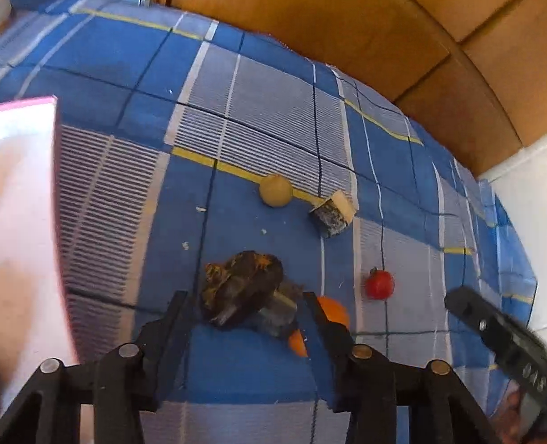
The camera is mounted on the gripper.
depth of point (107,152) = 155 mm
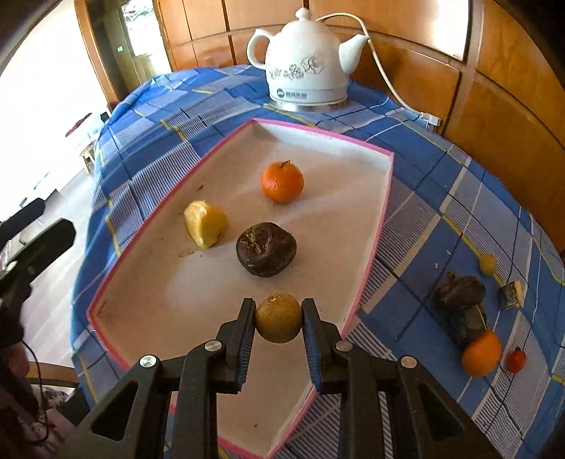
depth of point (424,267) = 170 mm
